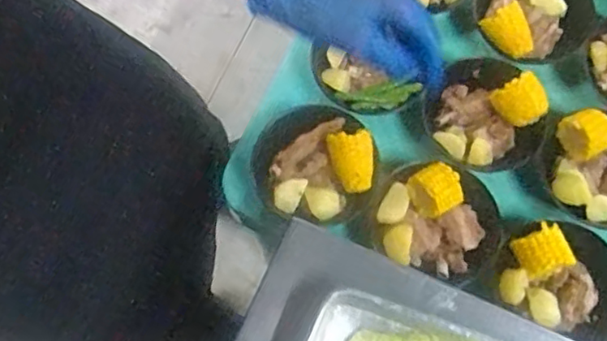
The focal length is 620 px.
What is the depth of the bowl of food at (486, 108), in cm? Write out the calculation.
Endpoints: (423, 111), (549, 111)
True span ≈ 14.6 cm
Apparent span = 549 - 423 = 126 px
Distance = focal length * true span / apparent span = 620 * 14.6 / 126 = 71.8 cm
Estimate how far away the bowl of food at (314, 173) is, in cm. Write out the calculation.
Endpoints: (250, 166), (378, 166)
True span ≈ 14.2 cm
Apparent span = 378 - 250 = 128 px
Distance = focal length * true span / apparent span = 620 * 14.2 / 128 = 68.8 cm
